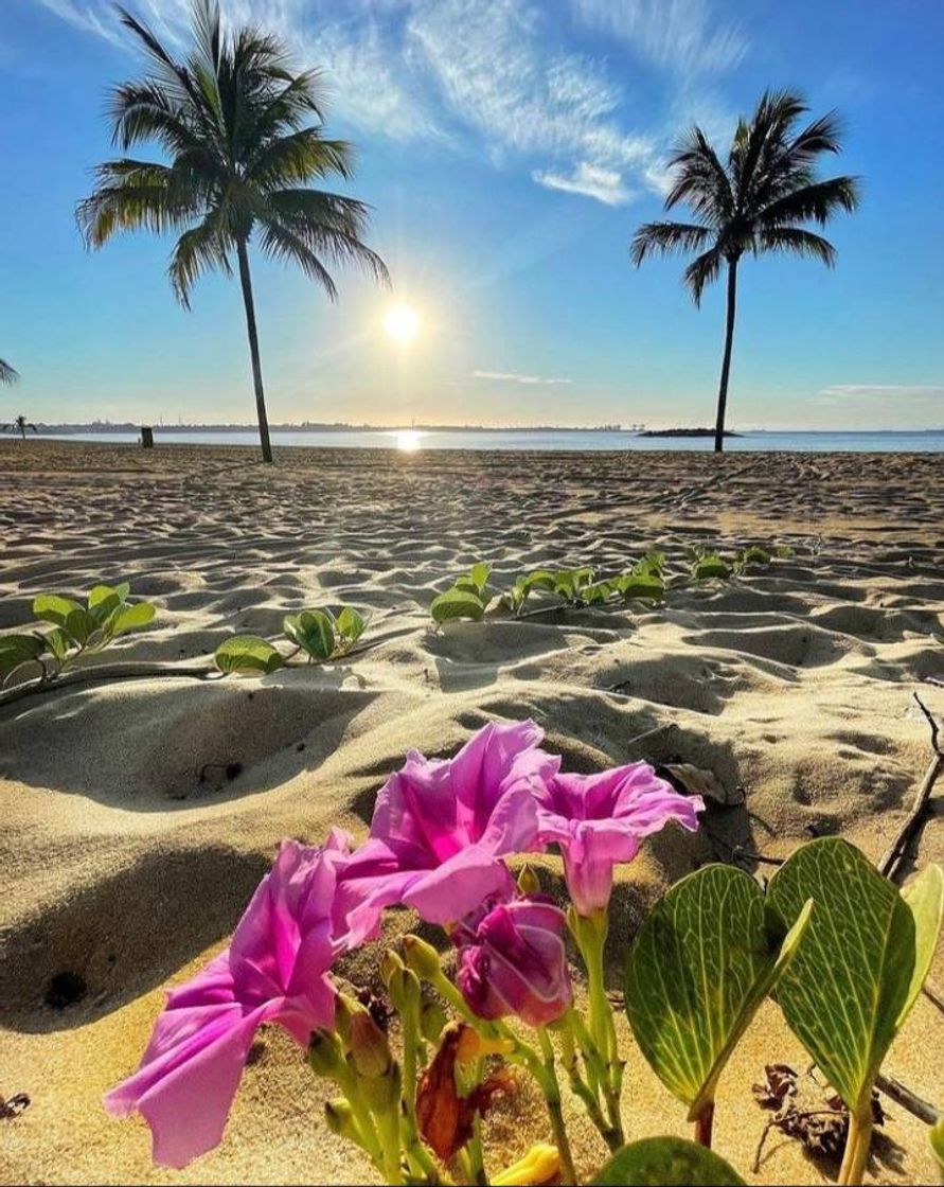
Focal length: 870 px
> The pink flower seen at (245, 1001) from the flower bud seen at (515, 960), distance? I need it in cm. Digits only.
5.8
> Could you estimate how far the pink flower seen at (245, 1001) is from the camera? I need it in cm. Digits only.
18.0
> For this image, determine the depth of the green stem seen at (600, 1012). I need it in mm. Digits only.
200
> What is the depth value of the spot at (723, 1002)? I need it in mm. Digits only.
188
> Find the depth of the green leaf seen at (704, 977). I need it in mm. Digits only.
191
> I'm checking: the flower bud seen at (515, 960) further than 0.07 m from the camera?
yep
